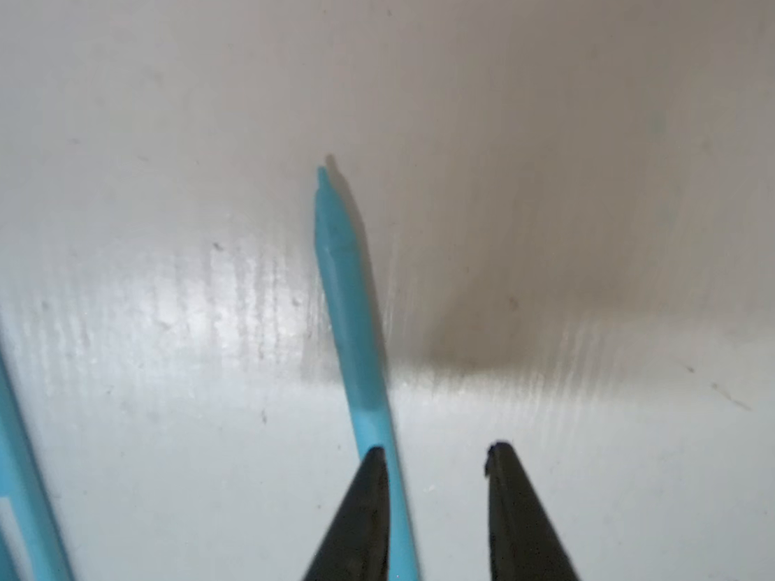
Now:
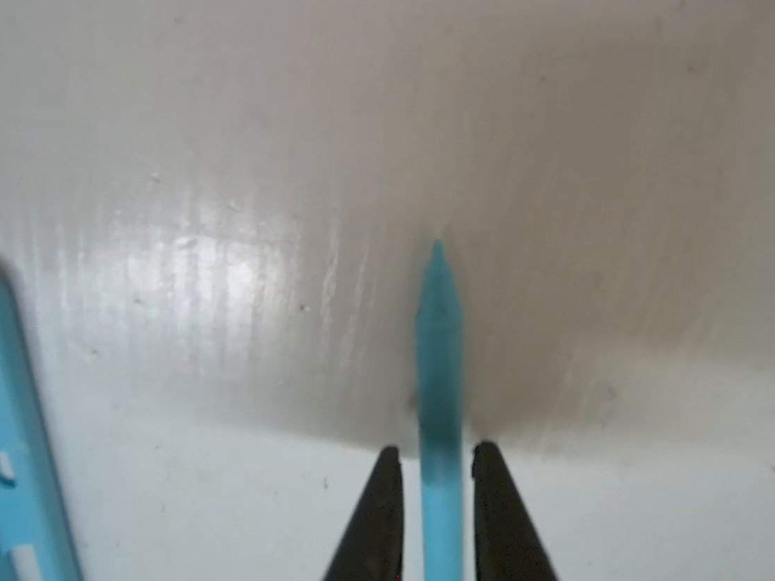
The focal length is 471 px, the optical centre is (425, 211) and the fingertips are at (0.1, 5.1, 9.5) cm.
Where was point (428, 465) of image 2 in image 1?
[351, 391]
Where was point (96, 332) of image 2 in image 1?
[43, 284]
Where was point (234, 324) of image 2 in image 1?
[161, 269]
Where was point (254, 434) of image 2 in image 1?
[194, 371]
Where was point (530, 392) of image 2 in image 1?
[436, 307]
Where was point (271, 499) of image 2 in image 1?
[217, 436]
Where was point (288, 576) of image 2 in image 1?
[243, 514]
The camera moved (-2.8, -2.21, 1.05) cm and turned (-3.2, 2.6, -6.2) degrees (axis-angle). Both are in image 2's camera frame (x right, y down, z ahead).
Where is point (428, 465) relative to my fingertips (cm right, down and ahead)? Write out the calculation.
Match in image 1: (351, 391)
Lens distortion: small
Corrected for the turn = (351, 391) rotated by (3.2, -2.6, 6.2) degrees = (313, 353)
Parallax in x = 313 - 428 = -115 px
Pixels from centre = 313 - 425 = -112 px
Depth = (focal length × move right - pixels from centre × move ahead) / parallax = (471 × (-2.8) - (-112) × 1.05) / (-115) = (-1318.8 - (-117.6)) / (-115) = -1201.2 / (-115) = 10.4 cm
Right of the camera ≈ 0.1 cm
Down from the camera ≈ 5.2 cm
Offset = (right, down, depth) - fingertips = (0.1, 5.2, 10.4) - (0.1, 5.1, 9.5) = (0.0, 0.1, 0.9) cm
Is that point where the fingertips would close? maybe
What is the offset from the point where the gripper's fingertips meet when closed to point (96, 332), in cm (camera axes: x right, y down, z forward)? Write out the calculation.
Match in image 1: (43, 284)
Lens distortion: small
Corrected for the turn = (43, 284) rotated by (3.2, -2.6, 6.2) degrees = (4, 215)
Parallax in y = 215 - 332 = -117 px
Pixels from centre = 215 - 211 = 4 px
Depth = (focal length × move down - pixels from centre × move ahead) / parallax = (471 × (-2.21) - 4 × 1.05) / (-117) = (-1040.91 - 4.2) / (-117) = -1045.11 / (-117) = 8.9 cm
Right of the camera ≈ -6.2 cm
Down from the camera ≈ 2.1 cm
Offset = (right, down, depth) - fingertips = (-6.2, 2.1, 8.9) - (0.1, 5.1, 9.5) = (-6.3, -3.0, -0.6) cm
Is that point where the fingertips would close? no
